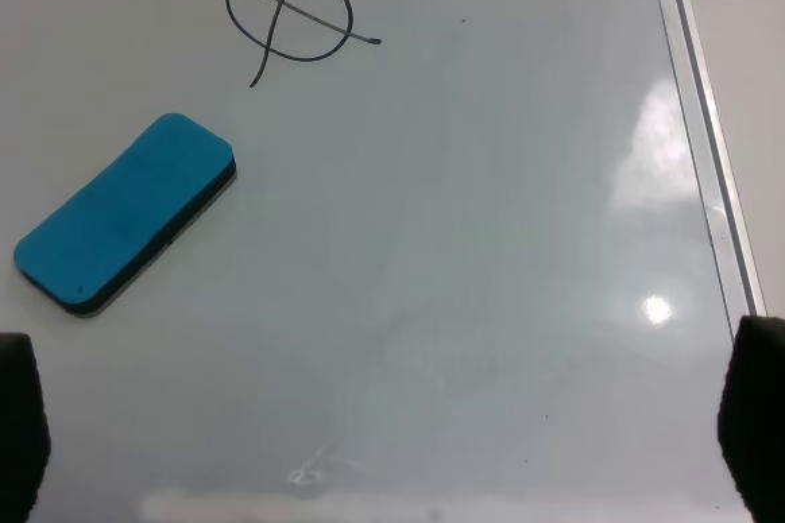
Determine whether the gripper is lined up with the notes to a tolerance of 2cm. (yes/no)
No

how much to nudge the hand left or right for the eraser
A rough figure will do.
Left 12cm

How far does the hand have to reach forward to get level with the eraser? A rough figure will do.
27cm

